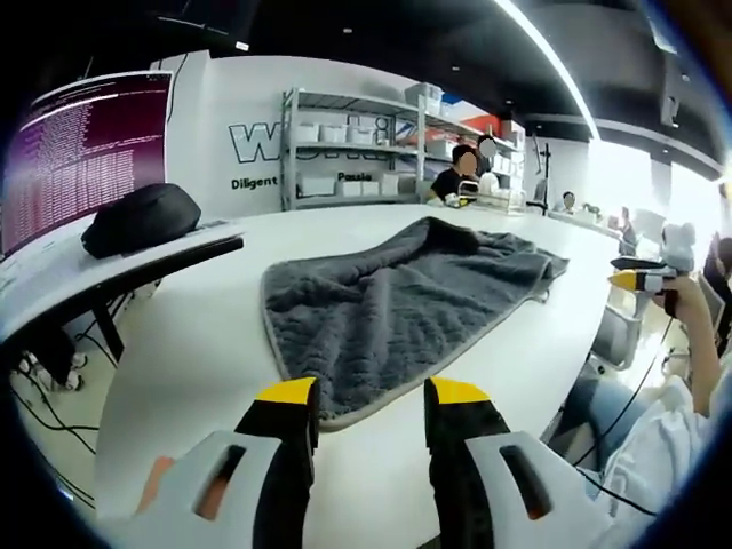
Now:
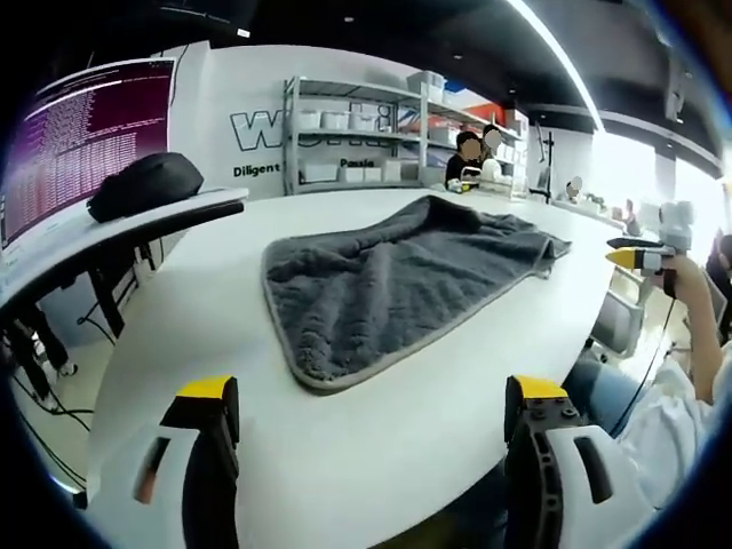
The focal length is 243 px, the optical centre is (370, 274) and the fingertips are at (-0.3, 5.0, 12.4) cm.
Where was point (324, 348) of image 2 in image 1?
[326, 386]
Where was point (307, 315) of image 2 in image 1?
[308, 351]
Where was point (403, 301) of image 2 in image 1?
[403, 334]
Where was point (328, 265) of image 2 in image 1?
[328, 295]
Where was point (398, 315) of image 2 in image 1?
[398, 349]
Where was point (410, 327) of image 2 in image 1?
[409, 363]
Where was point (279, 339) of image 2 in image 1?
[281, 376]
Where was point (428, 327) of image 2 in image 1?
[427, 362]
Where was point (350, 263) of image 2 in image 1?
[350, 292]
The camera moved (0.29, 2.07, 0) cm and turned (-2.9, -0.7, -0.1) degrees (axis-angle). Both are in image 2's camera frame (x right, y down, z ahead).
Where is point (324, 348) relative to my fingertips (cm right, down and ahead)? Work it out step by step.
In image 1: (326, 386)
Lens distortion: too large to triangulate
Depth ≈ 16.9 cm
Right of the camera ≈ -3.4 cm
Down from the camera ≈ 5.4 cm
From the fingertips = (right, down, depth) - fingertips = (-3.4, 5.4, 16.9) - (-0.3, 5.0, 12.4) = (-3.1, 0.4, 4.5) cm
Is that point where the fingertips would close? no
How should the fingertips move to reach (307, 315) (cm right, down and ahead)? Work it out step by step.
In image 1: (308, 351)
Lens distortion: too large to triangulate
Depth ≈ 20.4 cm
Right of the camera ≈ -5.6 cm
Down from the camera ≈ 3.5 cm
From the fingertips = (right, down, depth) - fingertips = (-5.6, 3.5, 20.4) - (-0.3, 5.0, 12.4) = (-5.3, -1.5, 8.0) cm
Is that point where the fingertips would close? no
